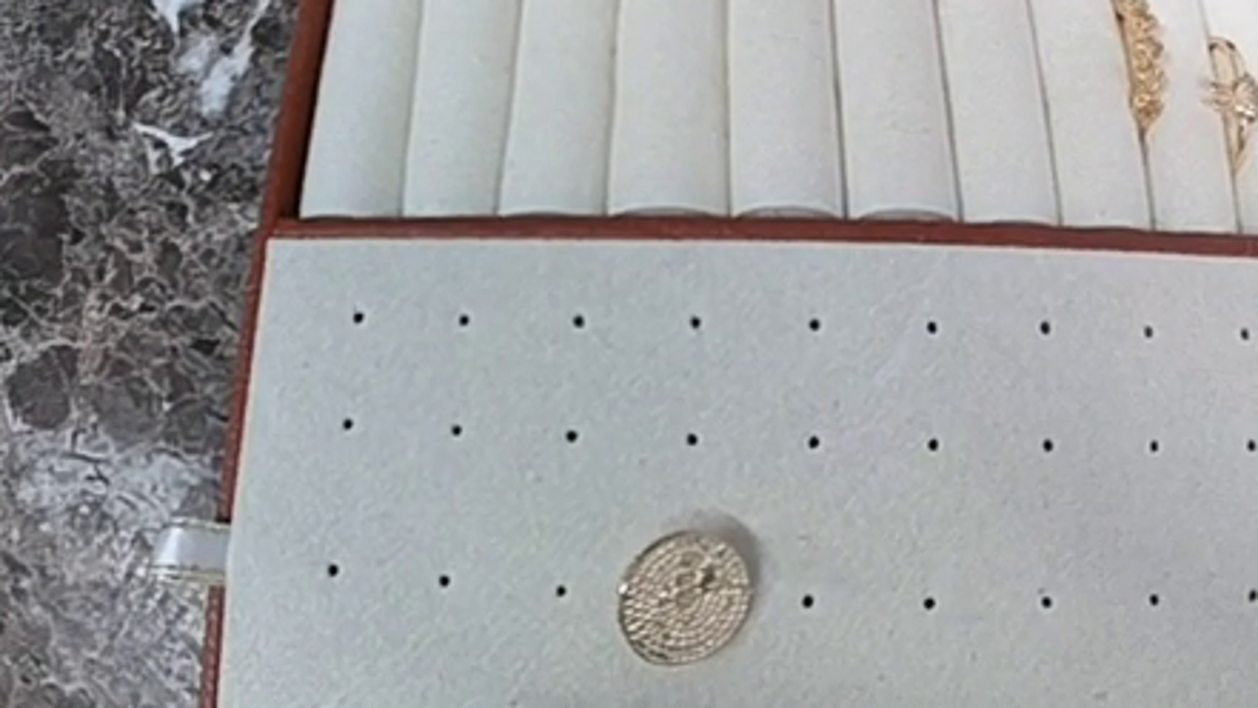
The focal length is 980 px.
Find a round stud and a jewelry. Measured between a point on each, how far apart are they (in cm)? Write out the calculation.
Round stud: pixel (683, 600), depth ~ 10.6 cm
Jewelry: pixel (1139, 29), depth ~ 11.4 cm
Offset in the image plane ~ 10.0 cm
Depth offset = 11.4 - 10.6 = 0.8 cm
Total distance = sqrt(offset in the image plane**2 + depth offset**2) = sqrt(10.0**2 + 0.8**2) = 10.0 cm
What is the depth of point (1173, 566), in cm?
9.7
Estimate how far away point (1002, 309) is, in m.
0.109
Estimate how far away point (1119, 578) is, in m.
0.098
